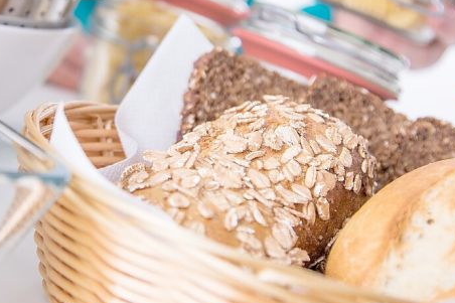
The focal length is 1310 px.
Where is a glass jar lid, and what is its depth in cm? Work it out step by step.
Location: (319, 48)
Opposite edges: (241, 24), (398, 77)
Apparent span = sqrt((398 - 241)**2 + (77 - 24)**2) = 166 px
True span ~ 9.2 cm
Distance = focal length * true span / apparent span = 1310 * 9.2 / 166 = 72.6 cm
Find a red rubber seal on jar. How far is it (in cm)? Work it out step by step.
Location: (302, 62)
Opposite edges: (232, 32), (397, 95)
Apparent span = sqrt((397 - 232)**2 + (95 - 32)**2) = 177 px
True span ~ 9.7 cm
Distance = focal length * true span / apparent span = 1310 * 9.7 / 177 = 71.8 cm
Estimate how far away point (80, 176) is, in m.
0.500
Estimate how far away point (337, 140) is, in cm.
58.7
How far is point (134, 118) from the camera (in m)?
0.617
